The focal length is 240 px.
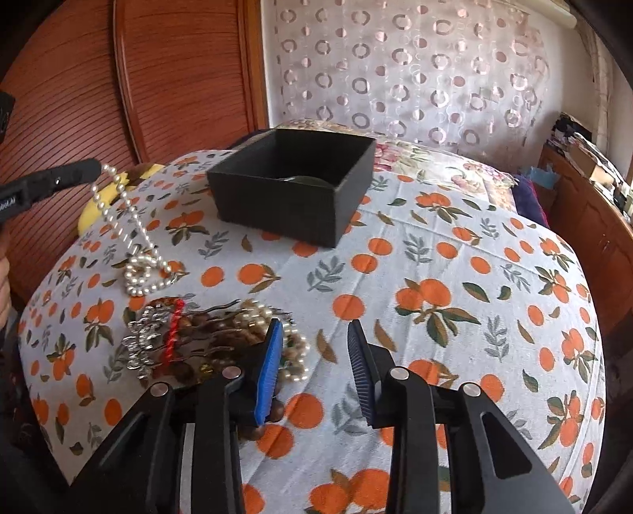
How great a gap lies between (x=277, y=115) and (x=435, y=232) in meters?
2.327

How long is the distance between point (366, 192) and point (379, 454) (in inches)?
9.23

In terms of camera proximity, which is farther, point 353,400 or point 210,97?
point 210,97

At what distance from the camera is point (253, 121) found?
119.1 cm

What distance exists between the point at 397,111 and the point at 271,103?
116.5 cm

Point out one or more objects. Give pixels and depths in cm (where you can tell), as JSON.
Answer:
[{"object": "pearl necklace", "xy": [134, 211]}, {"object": "black box", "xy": [292, 186], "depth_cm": 16.7}, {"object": "bed", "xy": [435, 253], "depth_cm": 19.1}]

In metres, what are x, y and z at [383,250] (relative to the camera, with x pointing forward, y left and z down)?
(0.196, -0.057, -0.014)

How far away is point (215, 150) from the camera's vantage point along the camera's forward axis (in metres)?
0.385

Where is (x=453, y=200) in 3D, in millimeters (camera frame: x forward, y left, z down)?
(247, -163, -79)

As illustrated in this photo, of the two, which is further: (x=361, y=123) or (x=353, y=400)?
(x=361, y=123)

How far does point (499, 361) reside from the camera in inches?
4.79

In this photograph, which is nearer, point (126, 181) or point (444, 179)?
point (126, 181)

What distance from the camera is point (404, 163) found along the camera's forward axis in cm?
94.1

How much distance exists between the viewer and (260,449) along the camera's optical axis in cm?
10.1

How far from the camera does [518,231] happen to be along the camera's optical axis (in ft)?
0.692

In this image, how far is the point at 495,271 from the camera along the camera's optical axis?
6.86 inches

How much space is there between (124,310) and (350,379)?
19.2 cm

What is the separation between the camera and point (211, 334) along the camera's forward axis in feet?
0.427
